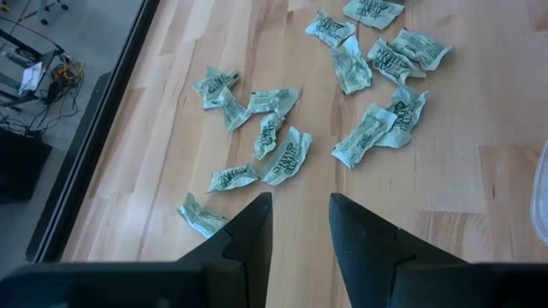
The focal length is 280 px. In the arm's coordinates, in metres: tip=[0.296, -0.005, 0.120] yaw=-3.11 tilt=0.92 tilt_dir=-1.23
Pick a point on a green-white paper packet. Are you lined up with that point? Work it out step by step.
Green-white paper packet: at (378, 120)
Going straight down, the gripper lands at: (351, 254)
Error right in the image ≈ 0.037 m
Error up in the image ≈ 0.099 m
Image right, in the arm's axes = (cos(yaw), sin(yaw)) = (cos(-3.11), sin(-3.11)) = (-1.000, -0.032)
Image up, in the arm's axes = (-sin(yaw), cos(yaw)) = (0.032, -1.000)
Move = error right × image right + error up × image up = 0.037 × (-1.000, -0.032) + 0.099 × (0.032, -1.000) = (-0.034, -0.100) m
New position = tip + move = (0.296, -0.005) + (-0.034, -0.100) = (0.262, -0.105) m
Length of the move = √((-0.034)² + (-0.100)²) = 0.106 m
Lined up (within 0.02 m)? 0.106 ≥ 0.02, so no
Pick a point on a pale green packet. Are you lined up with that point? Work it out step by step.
Pale green packet: at (408, 103)
Going straight down, the gripper lands at: (351, 254)
Error right in the image ≈ 0.063 m
Error up in the image ≈ 0.110 m
Image right, in the arm's axes = (cos(yaw), sin(yaw)) = (cos(-3.11), sin(-3.11)) = (-1.000, -0.032)
Image up, in the arm's axes = (-sin(yaw), cos(yaw)) = (0.032, -1.000)
Move = error right × image right + error up × image up = 0.063 × (-1.000, -0.032) + 0.110 × (0.032, -1.000) = (-0.059, -0.112) m
New position = tip + move = (0.296, -0.005) + (-0.059, -0.112) = (0.237, -0.117) m
Length of the move = √((-0.059)² + (-0.112)²) = 0.127 m
Lined up (within 0.02 m)? 0.127 ≥ 0.02, so no
